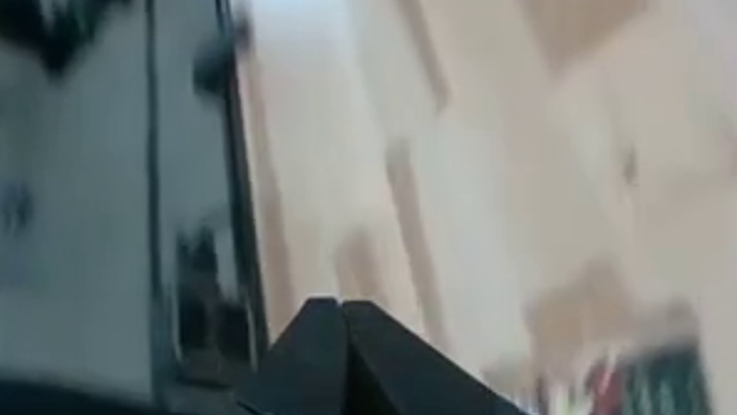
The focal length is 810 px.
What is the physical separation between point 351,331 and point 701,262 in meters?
0.184

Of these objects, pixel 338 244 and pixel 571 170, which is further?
pixel 338 244

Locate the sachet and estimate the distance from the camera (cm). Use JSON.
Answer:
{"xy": [651, 413], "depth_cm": 24.4}

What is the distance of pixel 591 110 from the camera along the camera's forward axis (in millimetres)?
295

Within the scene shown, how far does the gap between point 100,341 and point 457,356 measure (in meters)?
2.303

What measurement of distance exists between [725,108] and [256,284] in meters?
0.239

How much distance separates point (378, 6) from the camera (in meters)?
0.411

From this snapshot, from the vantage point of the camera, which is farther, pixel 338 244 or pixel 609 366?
pixel 338 244

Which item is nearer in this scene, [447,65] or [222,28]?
[447,65]

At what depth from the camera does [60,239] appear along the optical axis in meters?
2.927

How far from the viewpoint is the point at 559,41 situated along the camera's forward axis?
0.315m

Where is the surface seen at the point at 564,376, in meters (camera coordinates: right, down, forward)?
(0.062, 0.054, 0.271)

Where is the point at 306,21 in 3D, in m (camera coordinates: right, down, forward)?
(-0.037, -0.107, 0.460)

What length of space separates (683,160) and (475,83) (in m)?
0.101

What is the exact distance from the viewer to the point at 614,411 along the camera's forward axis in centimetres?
25.3

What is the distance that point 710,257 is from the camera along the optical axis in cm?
24.9

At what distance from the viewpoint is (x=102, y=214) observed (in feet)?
8.809

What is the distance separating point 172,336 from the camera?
368 mm
